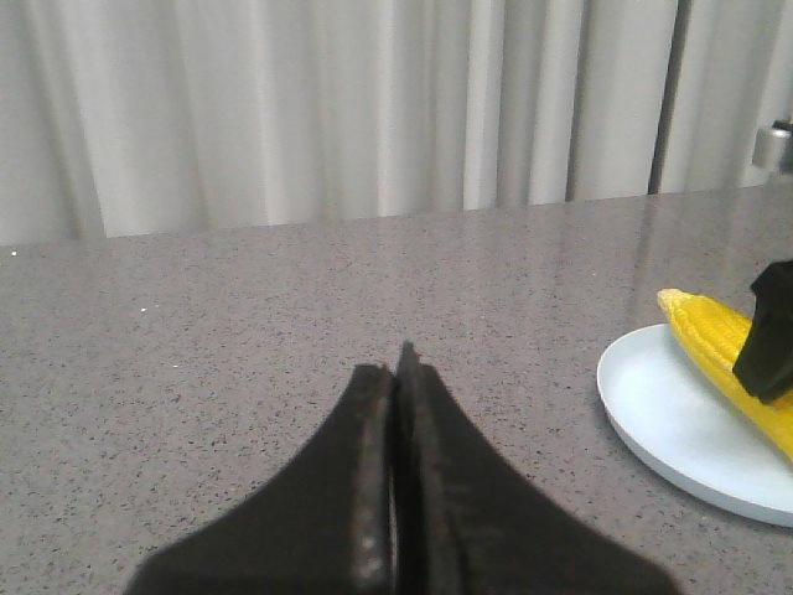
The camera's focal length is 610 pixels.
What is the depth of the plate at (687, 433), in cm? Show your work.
Physical size ≈ 14.7 cm
Edge pixels: (611, 344), (769, 522)
Size in pixels = sqrt((769 - 611)^2 + (522 - 344)^2) = 238 px
Distance from the camera = focal length * physical size / size in pixels = 610 * 14.7 / 238 = 37.7 cm
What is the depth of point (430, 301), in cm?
53.9
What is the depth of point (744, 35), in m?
0.731
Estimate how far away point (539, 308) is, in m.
0.522
